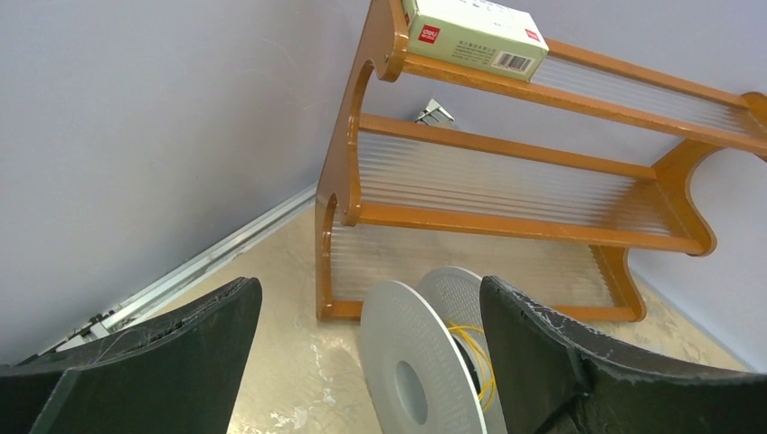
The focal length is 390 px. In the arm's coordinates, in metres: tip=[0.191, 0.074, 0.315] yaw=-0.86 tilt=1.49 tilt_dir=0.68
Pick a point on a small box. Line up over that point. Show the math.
Small box: at (472, 33)
Where the gripper would land: (281, 427)
Error right in the image ≈ 0.067 m
Error up in the image ≈ 0.206 m
Image right, in the arm's axes = (cos(yaw), sin(yaw)) = (cos(-0.86), sin(-0.86)) = (0.652, -0.758)
Image up, in the arm's axes = (-sin(yaw), cos(yaw)) = (0.758, 0.652)
Move = error right × image right + error up × image up = 0.067 × (0.652, -0.758) + 0.206 × (0.758, 0.652) = (0.200, 0.084) m
New position = tip + move = (0.191, 0.074) + (0.200, 0.084) = (0.391, 0.158) m
Length of the move = √(0.200² + 0.084²) = 0.217 m
Lined up to begin with (within 0.02 m)? 0.217 ≥ 0.02, so no
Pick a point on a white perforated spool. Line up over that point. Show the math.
White perforated spool: at (408, 350)
Where the gripper would land: (281, 427)
Error right in the image ≈ 0.083 m
Error up in the image ≈ 0.041 m
Image right, in the arm's axes = (cos(yaw), sin(yaw)) = (cos(-0.86), sin(-0.86)) = (0.652, -0.758)
Image up, in the arm's axes = (-sin(yaw), cos(yaw)) = (0.758, 0.652)
Move = error right × image right + error up × image up = 0.083 × (0.652, -0.758) + 0.041 × (0.758, 0.652) = (0.085, -0.036) m
New position = tip + move = (0.191, 0.074) + (0.085, -0.036) = (0.276, 0.038) m
Length of the move = √(0.085² + (-0.036)²) = 0.092 m
Lined up to begin with (within 0.02 m)? 0.092 ≥ 0.02, so no
